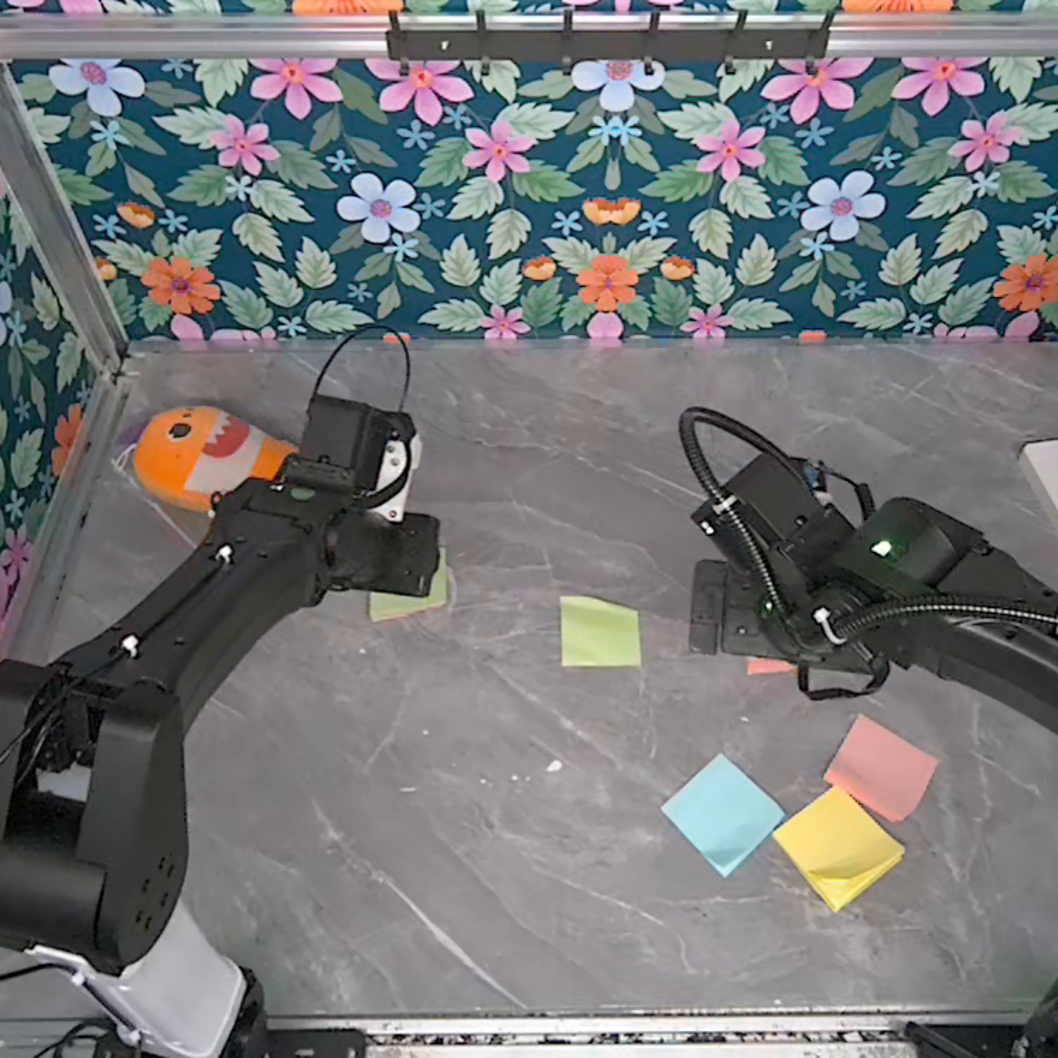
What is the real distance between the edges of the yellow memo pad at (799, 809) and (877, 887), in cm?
8.3
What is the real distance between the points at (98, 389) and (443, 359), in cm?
42.4
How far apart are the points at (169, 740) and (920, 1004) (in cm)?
64.0
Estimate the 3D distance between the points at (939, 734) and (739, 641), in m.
0.32
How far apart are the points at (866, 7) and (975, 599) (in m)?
0.64
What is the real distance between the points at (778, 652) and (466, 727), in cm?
33.4
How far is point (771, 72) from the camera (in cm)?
100.3
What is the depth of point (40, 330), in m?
1.14
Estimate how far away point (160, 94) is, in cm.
100.7
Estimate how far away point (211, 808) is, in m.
0.89
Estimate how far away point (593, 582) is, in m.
1.02
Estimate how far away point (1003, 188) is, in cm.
110.5
